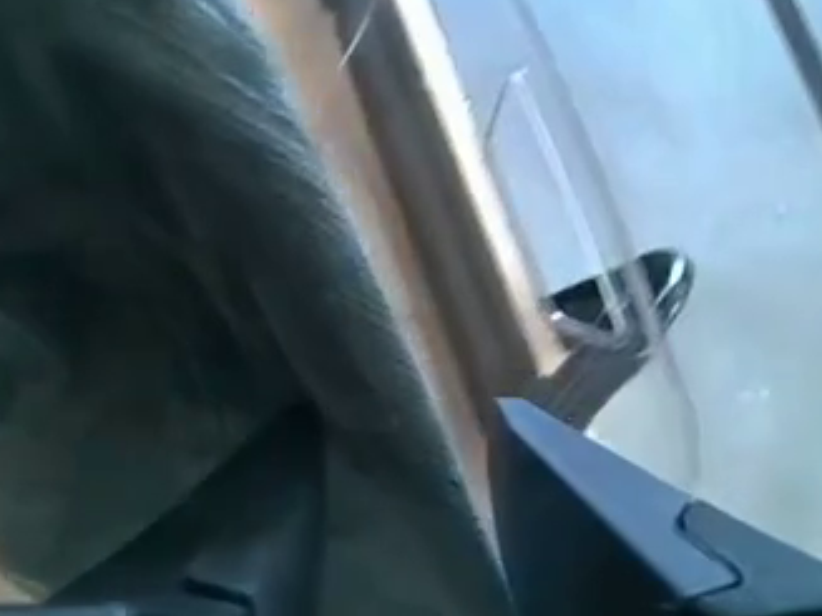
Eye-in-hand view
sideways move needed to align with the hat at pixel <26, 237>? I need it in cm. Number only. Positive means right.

-5.3

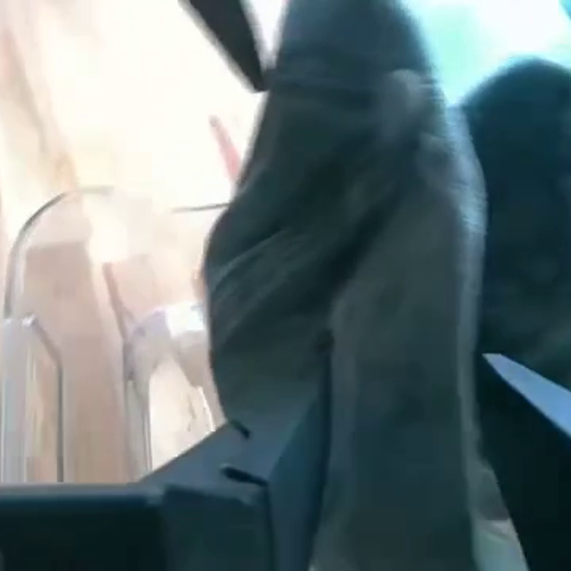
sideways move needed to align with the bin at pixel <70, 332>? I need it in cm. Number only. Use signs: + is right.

-17.4

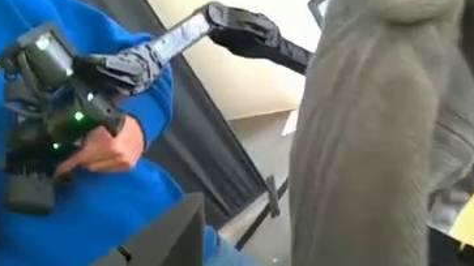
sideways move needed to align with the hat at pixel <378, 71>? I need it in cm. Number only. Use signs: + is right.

1.7

